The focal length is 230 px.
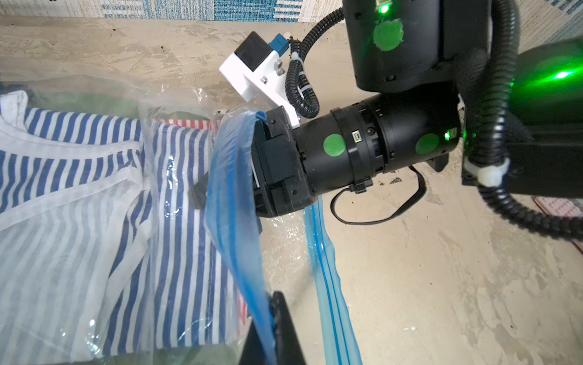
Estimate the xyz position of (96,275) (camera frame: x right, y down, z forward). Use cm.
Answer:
(-15.4, 6.9, 17.1)

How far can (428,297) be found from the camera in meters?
0.286

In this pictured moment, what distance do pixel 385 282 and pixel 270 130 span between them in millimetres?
222

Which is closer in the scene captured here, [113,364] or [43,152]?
[113,364]

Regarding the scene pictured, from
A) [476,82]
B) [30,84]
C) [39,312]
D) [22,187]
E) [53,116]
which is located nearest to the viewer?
[476,82]

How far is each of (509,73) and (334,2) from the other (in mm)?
567

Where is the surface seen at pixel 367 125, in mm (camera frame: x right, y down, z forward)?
(49, -36, 156)

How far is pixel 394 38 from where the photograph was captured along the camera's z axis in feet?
0.405

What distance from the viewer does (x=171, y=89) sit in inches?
12.39

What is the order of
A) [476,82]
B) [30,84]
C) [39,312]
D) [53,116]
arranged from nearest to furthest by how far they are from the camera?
[476,82], [39,312], [53,116], [30,84]

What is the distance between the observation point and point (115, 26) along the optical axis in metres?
0.341

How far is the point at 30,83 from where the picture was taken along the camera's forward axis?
252mm

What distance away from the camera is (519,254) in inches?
14.42

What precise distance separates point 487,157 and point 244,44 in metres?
0.176

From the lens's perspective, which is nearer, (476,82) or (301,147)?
(476,82)

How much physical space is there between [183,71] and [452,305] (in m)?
0.468

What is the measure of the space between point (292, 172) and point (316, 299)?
5.99 inches

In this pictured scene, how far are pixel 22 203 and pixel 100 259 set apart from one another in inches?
3.17

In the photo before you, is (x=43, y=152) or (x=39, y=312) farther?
(x=43, y=152)

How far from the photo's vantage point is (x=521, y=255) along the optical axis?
36.6 centimetres

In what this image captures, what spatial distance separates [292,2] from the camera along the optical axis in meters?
0.501

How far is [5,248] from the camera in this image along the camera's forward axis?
159mm

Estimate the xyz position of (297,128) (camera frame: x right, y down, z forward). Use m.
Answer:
(0.003, -0.037, 0.167)
